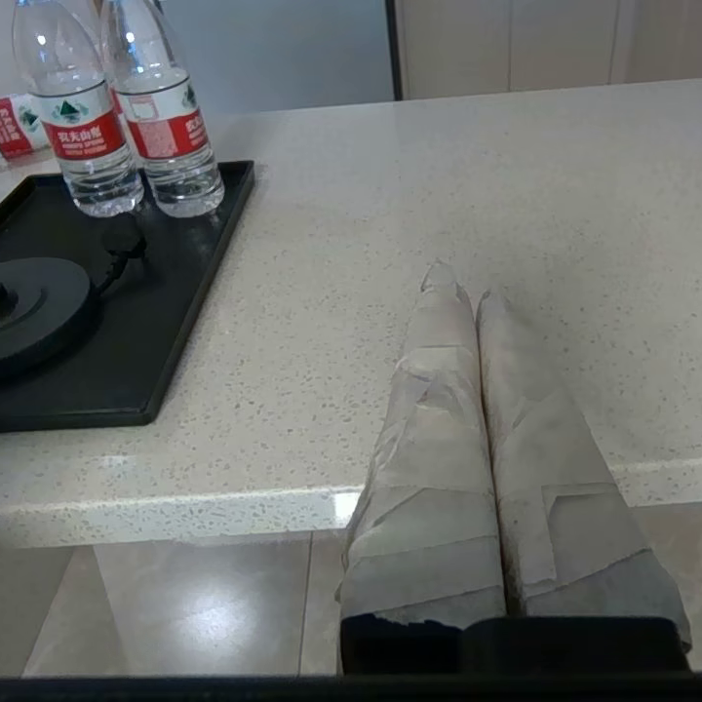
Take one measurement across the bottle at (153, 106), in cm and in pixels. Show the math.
Physical size ≈ 6.2 cm
Endpoints: (125, 117), (194, 92)
Apparent size = √((194 − 125)² + (117 − 92)²) = 73 px
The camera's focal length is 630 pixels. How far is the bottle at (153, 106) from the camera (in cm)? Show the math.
Distance = focal length × physical size / apparent size = 630 × 6.2 / 73 = 53.5 cm
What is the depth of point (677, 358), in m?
0.411
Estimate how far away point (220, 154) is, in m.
0.693
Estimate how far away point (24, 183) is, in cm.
63.8
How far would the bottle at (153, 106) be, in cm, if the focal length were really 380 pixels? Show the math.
Distance = focal length × physical size / apparent size = 380 × 6.2 / 73 = 32.3 cm
